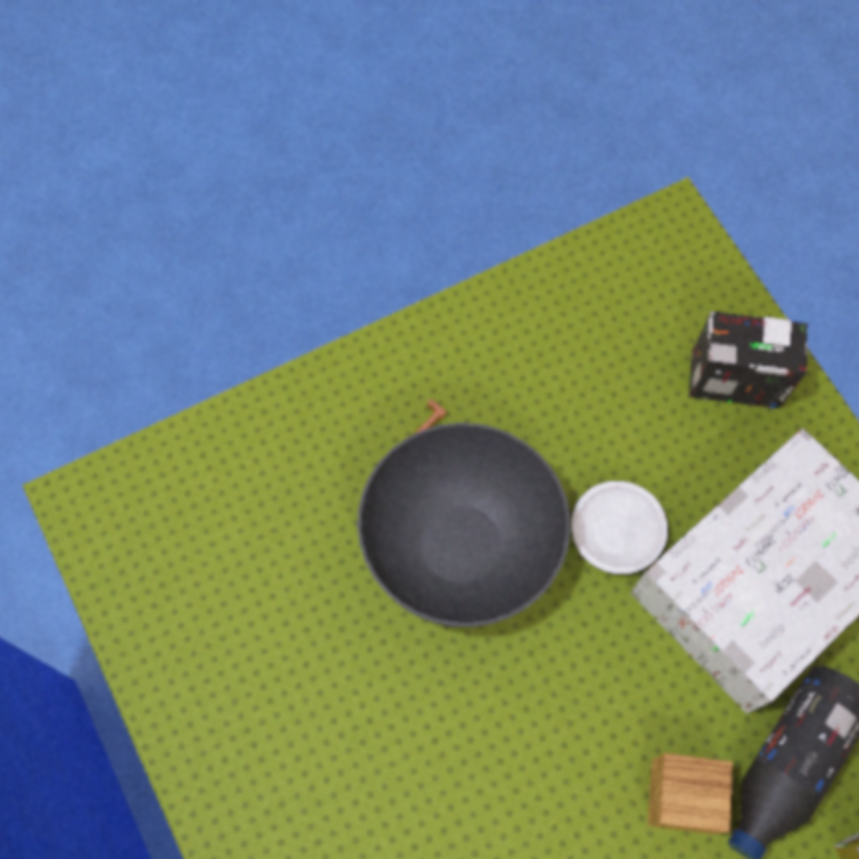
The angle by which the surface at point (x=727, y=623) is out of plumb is 90 deg.
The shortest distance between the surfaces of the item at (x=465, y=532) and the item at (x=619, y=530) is 2.4 cm.
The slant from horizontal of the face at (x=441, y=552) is 0 deg.
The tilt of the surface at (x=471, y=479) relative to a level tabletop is 42 deg.
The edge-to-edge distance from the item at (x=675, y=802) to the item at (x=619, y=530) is 16.7 cm.
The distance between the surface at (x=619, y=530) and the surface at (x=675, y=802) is 25.9 cm.
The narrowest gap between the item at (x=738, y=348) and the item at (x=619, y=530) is 12.0 cm.
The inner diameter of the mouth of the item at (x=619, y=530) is 8.0 cm.
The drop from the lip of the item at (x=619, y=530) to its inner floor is 2.2 cm.
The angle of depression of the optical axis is 68 deg.
